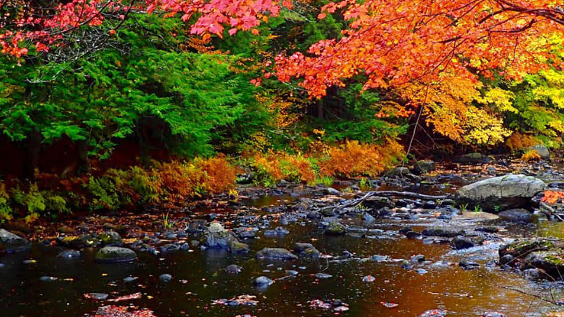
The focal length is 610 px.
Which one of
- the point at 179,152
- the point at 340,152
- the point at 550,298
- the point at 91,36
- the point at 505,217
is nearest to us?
the point at 550,298

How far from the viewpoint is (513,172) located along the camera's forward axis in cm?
2512

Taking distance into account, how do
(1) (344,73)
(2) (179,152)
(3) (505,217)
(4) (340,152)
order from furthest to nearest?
(4) (340,152)
(2) (179,152)
(3) (505,217)
(1) (344,73)

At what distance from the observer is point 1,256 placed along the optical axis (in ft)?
43.8

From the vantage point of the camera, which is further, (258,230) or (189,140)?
(189,140)

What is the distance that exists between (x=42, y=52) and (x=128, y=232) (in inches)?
175

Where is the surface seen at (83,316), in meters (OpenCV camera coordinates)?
(-2.91, 2.37, 9.87)

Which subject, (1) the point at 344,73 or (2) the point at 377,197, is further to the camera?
(2) the point at 377,197

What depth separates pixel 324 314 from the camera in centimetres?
972

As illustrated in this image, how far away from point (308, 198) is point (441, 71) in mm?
12634

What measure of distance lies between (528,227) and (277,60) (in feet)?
30.4

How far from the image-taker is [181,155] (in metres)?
20.3

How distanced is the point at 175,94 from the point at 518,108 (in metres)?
20.3

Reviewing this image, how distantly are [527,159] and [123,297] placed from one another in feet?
77.7

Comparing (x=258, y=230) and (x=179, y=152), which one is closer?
(x=258, y=230)

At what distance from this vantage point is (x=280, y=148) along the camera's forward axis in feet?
79.5

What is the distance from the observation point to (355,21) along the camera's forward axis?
8339mm

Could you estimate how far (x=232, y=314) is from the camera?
9.88 meters

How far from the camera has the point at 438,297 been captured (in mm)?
10335

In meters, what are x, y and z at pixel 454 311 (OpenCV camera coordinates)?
(2.78, 2.48, 9.56)

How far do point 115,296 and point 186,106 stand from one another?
25.2ft

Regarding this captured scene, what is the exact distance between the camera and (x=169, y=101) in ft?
54.9

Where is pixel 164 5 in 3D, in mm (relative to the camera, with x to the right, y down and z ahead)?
(-1641, -2197, 9168)
